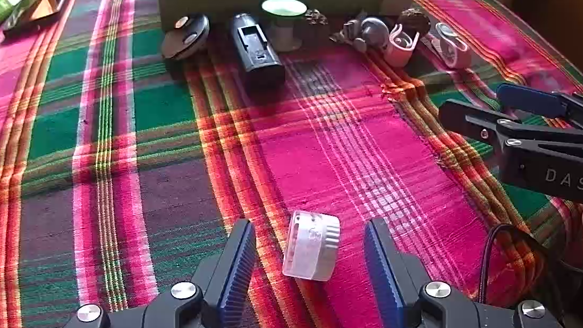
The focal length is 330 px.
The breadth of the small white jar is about 1.9 cm.
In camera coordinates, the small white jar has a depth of 11.6 cm.
